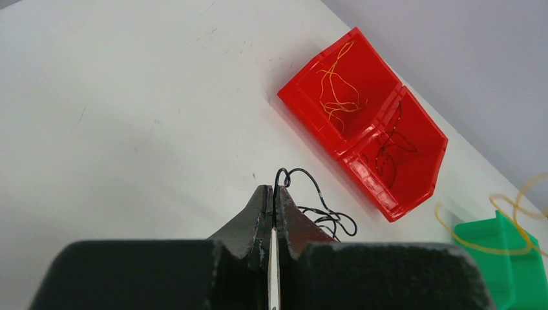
Q1. How far away does the surface at (205, 107) sit from the point where this was shot (inches)? Tell me briefly.
A1. Roughly 13.3 inches from the viewpoint.

Q2. In this picture, how far from the camera is the surface at (432, 220) (inches)? Tell me briefly.
A2. Around 19.2 inches.

Q3. What is the distance between the camera and the surface at (46, 266) (inches)? Tell me briefly.
A3. About 8.3 inches.

Q4. Please report the distance between the lens and the surface at (146, 205). Answer in inches. Tell me briefly.
A4. 10.4 inches, roughly.

Q5. Estimate the distance from the camera to the surface at (256, 42). Answer in inches. Tell me briefly.
A5. About 16.8 inches.

Q6. Find the depth of the surface at (430, 86). Answer in inches. Tell me briefly.
A6. 24.9 inches or so.

